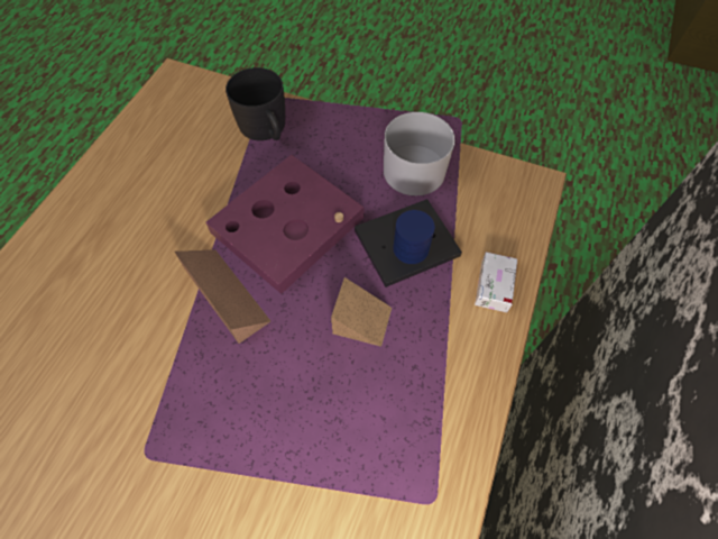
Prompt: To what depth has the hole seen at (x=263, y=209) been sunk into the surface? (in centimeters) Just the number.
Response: 1.9

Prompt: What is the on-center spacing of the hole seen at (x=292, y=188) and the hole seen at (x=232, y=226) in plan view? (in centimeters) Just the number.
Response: 10.3

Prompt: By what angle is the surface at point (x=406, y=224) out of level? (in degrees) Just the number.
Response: 0

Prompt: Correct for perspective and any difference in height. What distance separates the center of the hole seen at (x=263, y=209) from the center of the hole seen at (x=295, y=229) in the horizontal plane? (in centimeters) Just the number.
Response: 5.9

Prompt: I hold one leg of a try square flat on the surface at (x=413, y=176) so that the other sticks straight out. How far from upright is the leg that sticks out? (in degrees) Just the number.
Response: 88

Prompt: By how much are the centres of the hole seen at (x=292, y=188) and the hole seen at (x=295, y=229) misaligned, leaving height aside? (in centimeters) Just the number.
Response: 7.2

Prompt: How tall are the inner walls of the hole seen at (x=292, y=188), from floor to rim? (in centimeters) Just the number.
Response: 2.0

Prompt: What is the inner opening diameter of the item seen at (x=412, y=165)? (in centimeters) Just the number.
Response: 9.7

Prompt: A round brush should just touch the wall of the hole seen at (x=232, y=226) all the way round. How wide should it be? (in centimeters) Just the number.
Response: 1.9

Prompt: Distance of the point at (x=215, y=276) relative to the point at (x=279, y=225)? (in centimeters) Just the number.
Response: 11.1

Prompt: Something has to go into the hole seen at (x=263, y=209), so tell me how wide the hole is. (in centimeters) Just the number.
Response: 3.2

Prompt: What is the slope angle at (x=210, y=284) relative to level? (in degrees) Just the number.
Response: 43

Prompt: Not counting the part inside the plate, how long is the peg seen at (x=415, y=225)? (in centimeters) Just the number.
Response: 5.5

